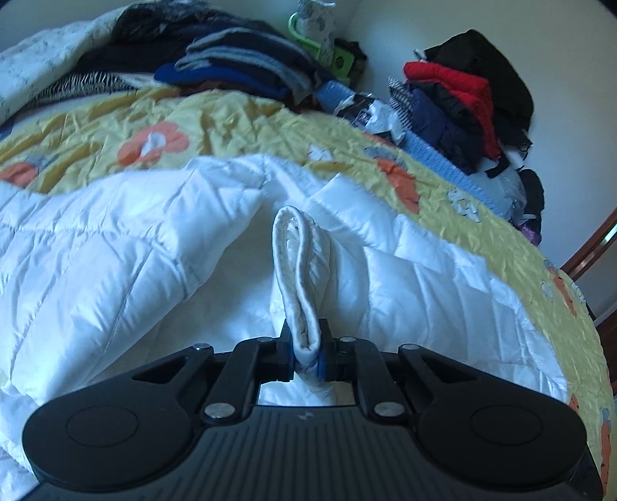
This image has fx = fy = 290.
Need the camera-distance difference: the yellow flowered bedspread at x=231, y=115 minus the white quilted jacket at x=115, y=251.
Looks like 8.5 inches.

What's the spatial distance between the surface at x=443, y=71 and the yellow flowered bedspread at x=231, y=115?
Close to 55.1 inches.

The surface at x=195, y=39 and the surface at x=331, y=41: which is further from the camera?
The more distant is the surface at x=331, y=41.

